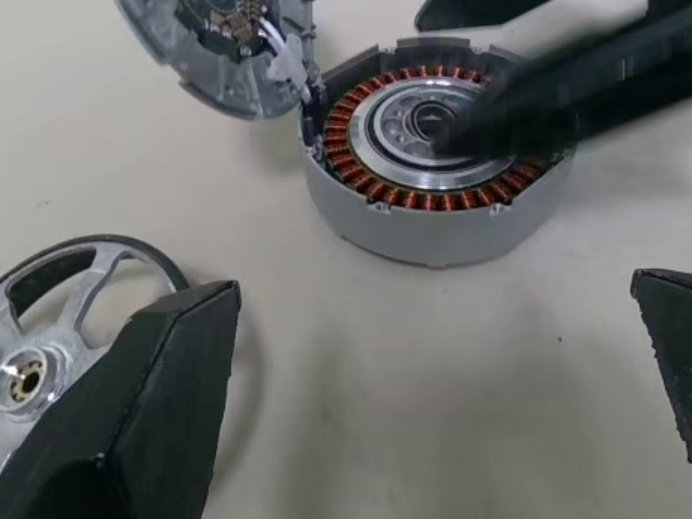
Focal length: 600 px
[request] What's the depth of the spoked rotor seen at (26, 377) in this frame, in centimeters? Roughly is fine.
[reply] ~14cm
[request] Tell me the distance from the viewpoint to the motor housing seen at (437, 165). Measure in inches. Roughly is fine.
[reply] ~7in
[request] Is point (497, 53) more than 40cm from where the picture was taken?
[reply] nope
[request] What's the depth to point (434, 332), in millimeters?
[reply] ~176mm
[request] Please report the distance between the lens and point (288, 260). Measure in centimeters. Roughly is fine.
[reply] ~19cm
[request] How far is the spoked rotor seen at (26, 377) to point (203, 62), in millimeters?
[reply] ~92mm
